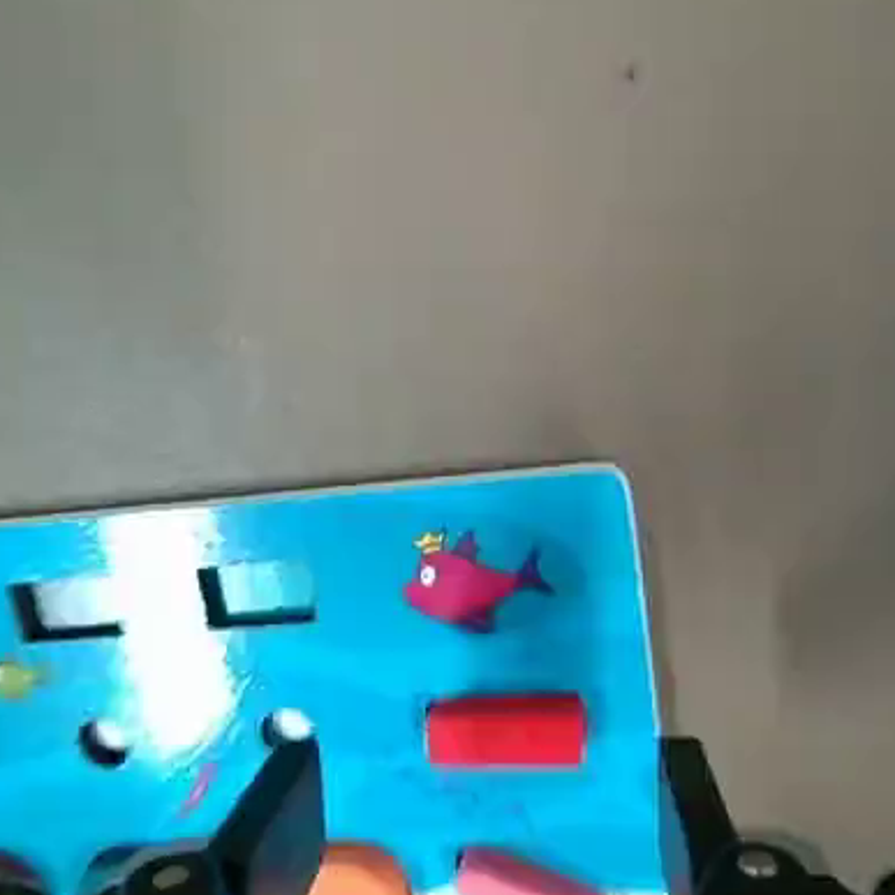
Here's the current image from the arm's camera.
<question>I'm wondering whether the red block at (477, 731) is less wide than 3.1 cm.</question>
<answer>Yes</answer>
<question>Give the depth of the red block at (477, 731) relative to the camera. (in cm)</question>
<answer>Maybe 18.4 cm.</answer>
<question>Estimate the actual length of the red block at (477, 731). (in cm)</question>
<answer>That's around 3.3 cm.</answer>
